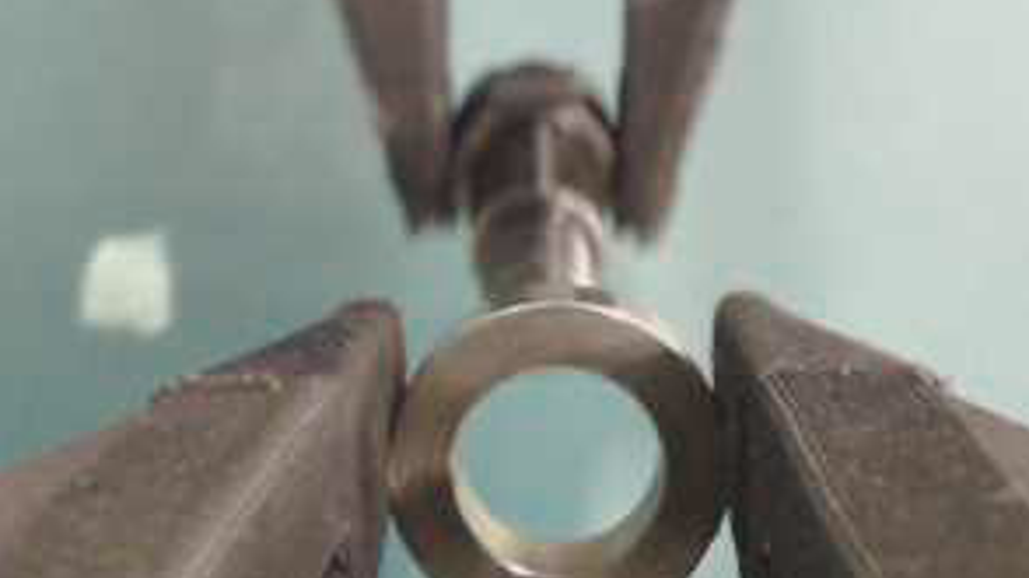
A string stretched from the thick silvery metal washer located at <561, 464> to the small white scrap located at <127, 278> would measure 6.7 cm.
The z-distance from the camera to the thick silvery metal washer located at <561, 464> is 31.6 cm.
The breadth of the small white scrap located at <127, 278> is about 1.3 cm.
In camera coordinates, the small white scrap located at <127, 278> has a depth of 31.8 cm.
